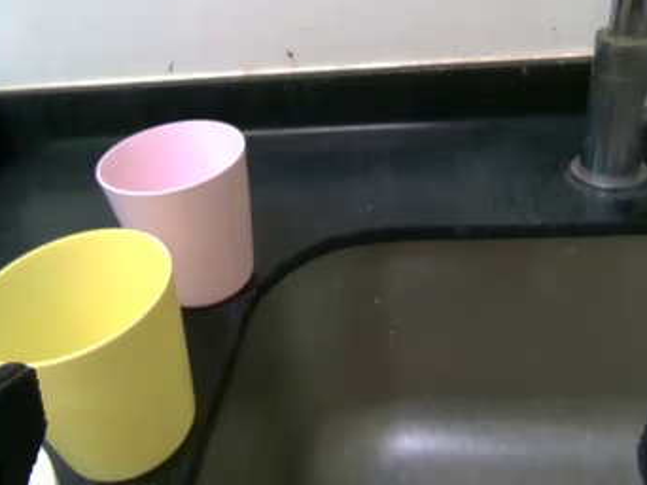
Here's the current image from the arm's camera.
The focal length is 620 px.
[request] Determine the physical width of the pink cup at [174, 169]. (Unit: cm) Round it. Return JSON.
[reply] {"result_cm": 6}
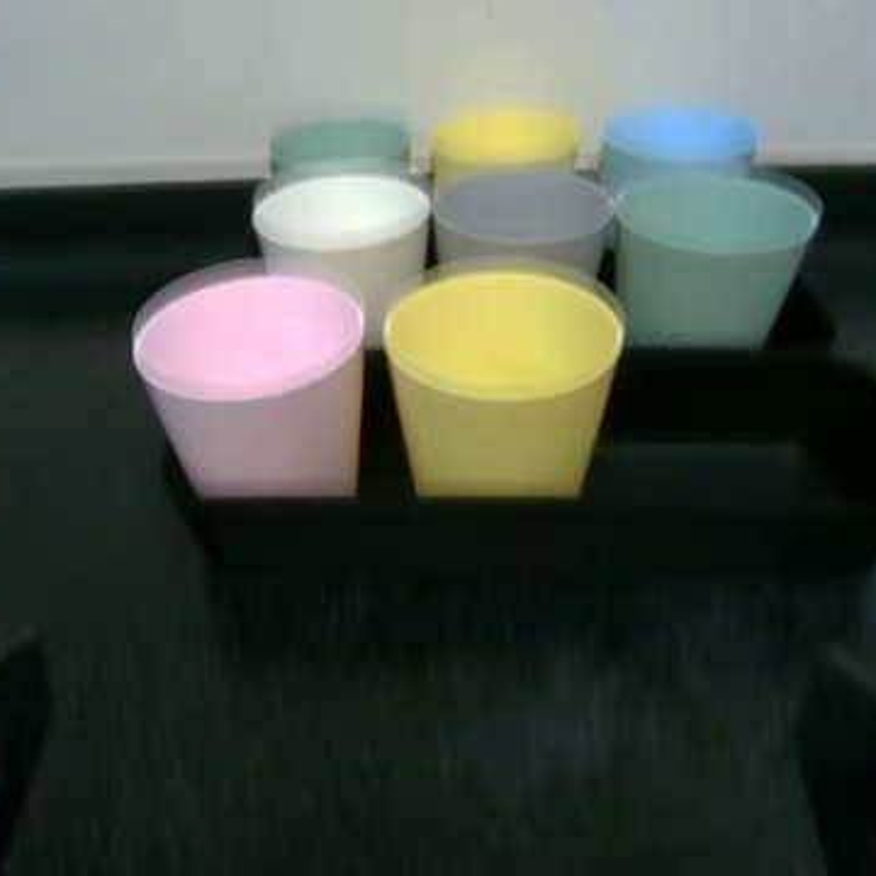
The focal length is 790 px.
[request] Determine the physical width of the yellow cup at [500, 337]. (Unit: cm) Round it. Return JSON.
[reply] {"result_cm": 7}
